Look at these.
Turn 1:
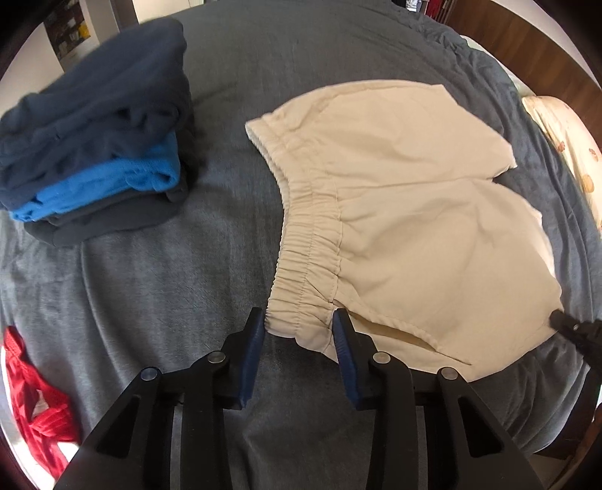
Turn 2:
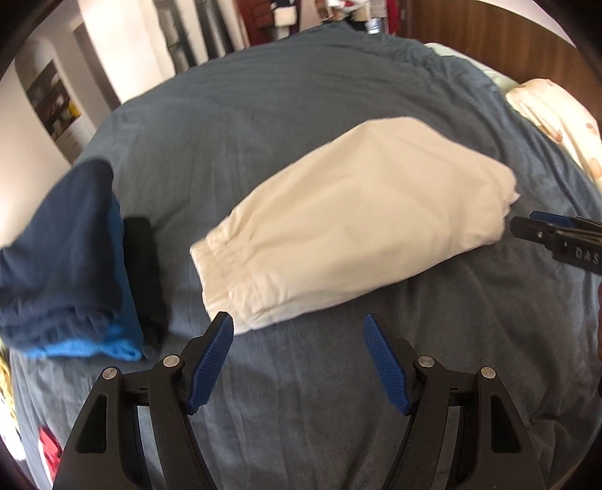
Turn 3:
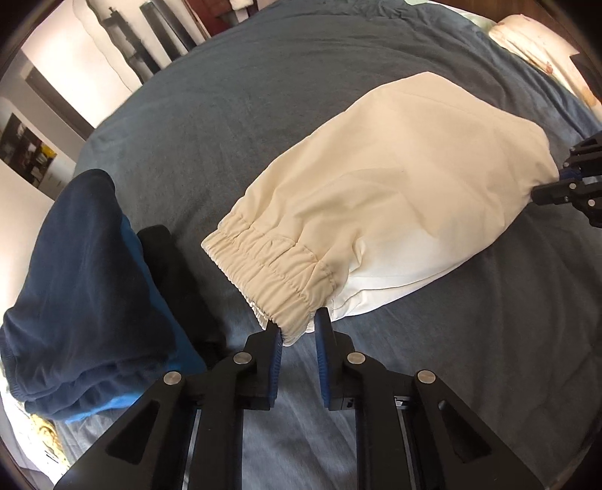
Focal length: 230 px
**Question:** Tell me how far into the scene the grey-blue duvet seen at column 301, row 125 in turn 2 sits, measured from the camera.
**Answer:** 0.327 metres.

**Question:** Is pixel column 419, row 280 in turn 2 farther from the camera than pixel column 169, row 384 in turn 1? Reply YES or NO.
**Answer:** YES.

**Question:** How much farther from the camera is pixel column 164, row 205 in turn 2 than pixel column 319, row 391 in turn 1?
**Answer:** 0.139 metres.

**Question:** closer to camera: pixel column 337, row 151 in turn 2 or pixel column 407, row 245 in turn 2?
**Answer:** Pixel column 407, row 245 in turn 2.

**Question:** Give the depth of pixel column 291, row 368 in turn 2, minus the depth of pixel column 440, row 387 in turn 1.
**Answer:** 0.110 metres.

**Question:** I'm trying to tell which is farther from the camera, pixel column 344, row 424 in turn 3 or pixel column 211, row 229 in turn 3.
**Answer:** Pixel column 211, row 229 in turn 3.

